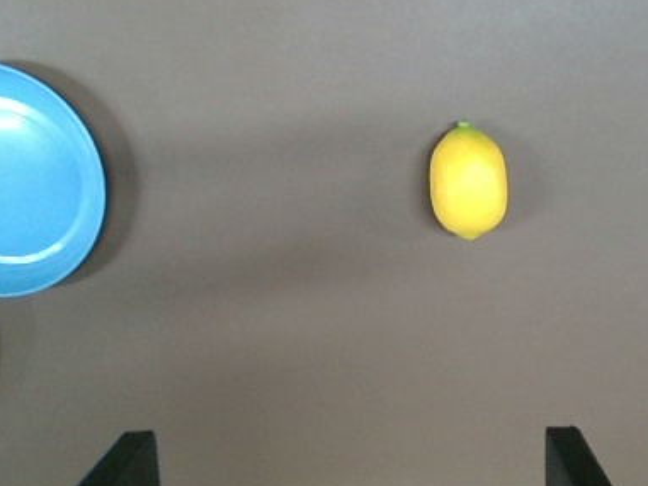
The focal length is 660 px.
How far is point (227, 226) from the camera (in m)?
0.563
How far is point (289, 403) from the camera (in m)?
0.596
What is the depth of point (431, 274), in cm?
56.7
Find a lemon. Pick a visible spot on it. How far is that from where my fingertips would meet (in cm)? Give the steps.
Where the fingertips would meet: pixel (353, 437), depth ≈ 16.4 cm
Lemon: pixel (466, 160), depth ≈ 48.4 cm
Forward = object depth - fingertip depth = 48.4 - 16.4 = 32.0 cm
Right of the fingertips ≈ 6.2 cm
Down from the fingertips ≈ -8.7 cm
Total distance = sqrt(forward^2 + right^2 + down^2) = sqrt(32.0^2 + 6.2^2 + (-8.7)^2) = 33.7 cm
